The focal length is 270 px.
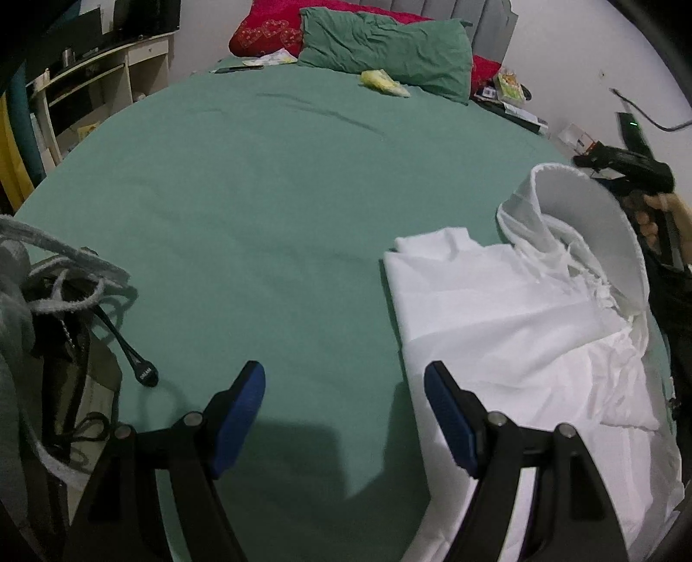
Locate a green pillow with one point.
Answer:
[384,50]

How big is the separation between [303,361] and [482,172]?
14.42 inches

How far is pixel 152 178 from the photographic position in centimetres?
21.6

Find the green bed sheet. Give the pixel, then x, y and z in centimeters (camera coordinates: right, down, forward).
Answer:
(269,208), at (-6.1, -7.2, 20.7)

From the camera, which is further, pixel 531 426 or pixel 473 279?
pixel 473 279

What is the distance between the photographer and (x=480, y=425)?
0.226ft

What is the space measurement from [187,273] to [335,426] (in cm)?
13.8

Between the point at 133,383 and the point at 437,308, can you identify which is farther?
the point at 437,308

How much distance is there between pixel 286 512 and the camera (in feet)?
0.314

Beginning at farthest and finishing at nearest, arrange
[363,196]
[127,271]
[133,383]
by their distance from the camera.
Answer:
[363,196] > [127,271] > [133,383]

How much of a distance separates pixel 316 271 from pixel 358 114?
353mm

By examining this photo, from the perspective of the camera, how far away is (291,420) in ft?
0.402

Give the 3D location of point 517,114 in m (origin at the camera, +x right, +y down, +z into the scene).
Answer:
(0.758, -0.779, 0.757)

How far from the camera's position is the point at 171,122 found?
0.306m

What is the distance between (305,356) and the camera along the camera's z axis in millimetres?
143

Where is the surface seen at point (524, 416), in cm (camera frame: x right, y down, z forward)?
(12.0, 8.0, 13.1)

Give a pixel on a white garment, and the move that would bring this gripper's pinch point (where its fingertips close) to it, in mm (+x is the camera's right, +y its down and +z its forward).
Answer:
(518, 328), offset (136, -8, 41)

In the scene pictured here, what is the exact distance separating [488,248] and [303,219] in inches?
6.63

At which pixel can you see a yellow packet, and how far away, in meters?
[382, 81], 0.525 meters

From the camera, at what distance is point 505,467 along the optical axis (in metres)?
0.049

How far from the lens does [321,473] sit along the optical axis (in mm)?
110
